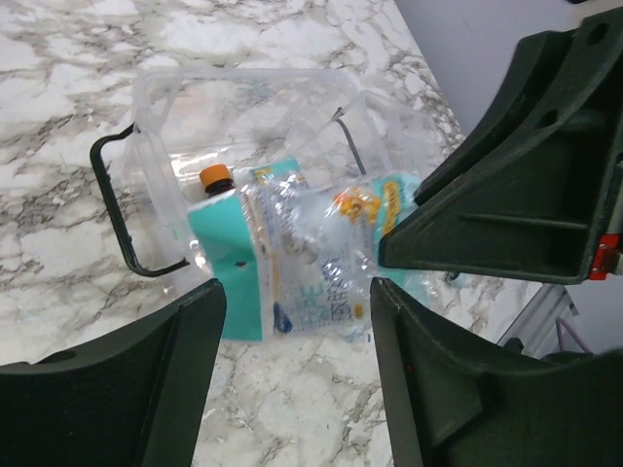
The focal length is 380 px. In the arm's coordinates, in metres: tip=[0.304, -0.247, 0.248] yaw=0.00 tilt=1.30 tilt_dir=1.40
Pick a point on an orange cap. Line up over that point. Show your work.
Orange cap: at (212, 174)
Spot straight below the gripper: (274, 295)
Gap right in the picture ≈ 0.014 m, after correcting for the viewing angle (in raw pixels, the point is left of the landing spot)
Gap up in the picture ≈ 0.154 m
Picture right, in the arm's axes = (cos(yaw), sin(yaw)) = (cos(0.00), sin(0.00)) = (1.000, 0.000)
Picture up, in the arm's axes = (-sin(yaw), cos(yaw)) = (0.000, 1.000)
Move = gap right × picture right + gap up × picture up = 0.014 × (1.000, 0.000) + 0.154 × (0.000, 1.000) = (0.014, 0.154) m
New position = tip + move = (0.304, -0.247) + (0.014, 0.154) = (0.318, -0.093) m
Length of the move = √(0.014² + 0.154²) = 0.155 m
Lined up to begin with (within 0.02 m)? 0.155 ≥ 0.02, so no
